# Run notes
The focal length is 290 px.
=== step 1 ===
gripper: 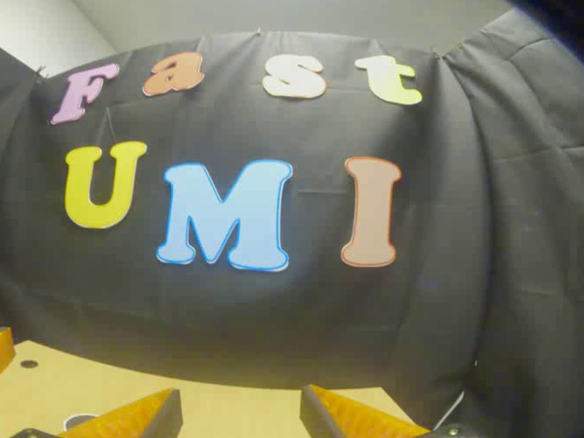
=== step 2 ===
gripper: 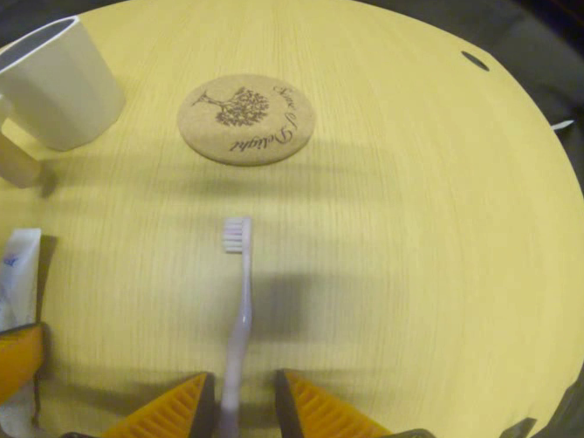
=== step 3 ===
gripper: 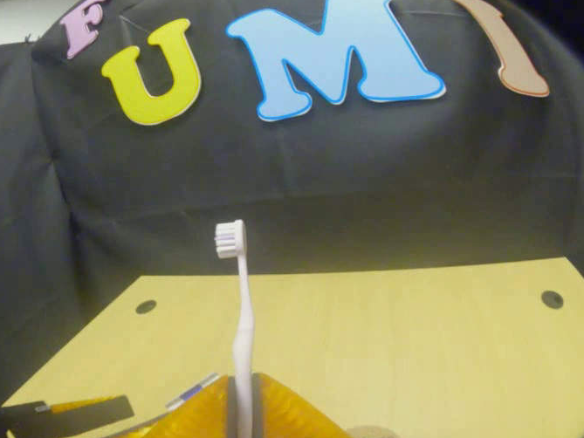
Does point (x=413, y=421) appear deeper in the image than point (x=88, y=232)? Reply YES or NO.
NO

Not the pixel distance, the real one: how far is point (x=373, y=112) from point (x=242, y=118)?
27.0 cm

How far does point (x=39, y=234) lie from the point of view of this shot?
64.9 cm

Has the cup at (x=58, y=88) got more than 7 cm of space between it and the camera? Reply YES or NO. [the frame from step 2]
YES

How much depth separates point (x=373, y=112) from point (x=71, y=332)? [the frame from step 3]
21.6 cm

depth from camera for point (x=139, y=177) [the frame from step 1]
73.2 cm

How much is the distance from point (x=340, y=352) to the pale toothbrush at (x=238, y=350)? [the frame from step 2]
5.4 cm

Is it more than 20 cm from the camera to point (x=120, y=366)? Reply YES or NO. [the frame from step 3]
YES

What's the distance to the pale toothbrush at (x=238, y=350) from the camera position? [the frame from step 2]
11.8 cm

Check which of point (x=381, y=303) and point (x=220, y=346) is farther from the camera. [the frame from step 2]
Point (x=381, y=303)

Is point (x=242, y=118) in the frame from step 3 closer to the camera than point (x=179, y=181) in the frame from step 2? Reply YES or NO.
NO

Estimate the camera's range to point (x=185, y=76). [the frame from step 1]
80.1 cm

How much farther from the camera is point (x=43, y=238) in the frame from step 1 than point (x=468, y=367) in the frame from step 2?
51.7 cm

